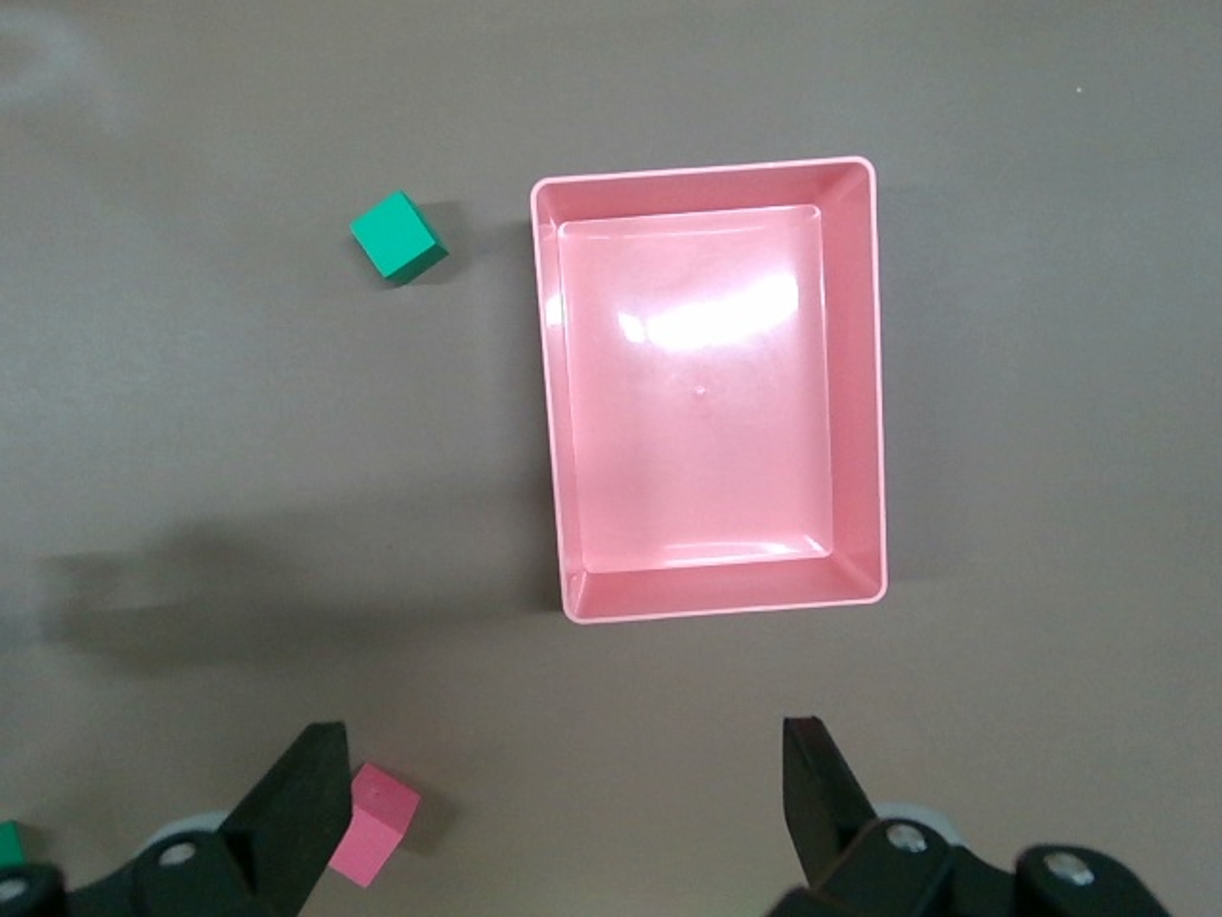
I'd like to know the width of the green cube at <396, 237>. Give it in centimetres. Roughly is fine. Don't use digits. five centimetres
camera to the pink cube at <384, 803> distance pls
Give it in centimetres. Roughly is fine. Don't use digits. sixty-three centimetres
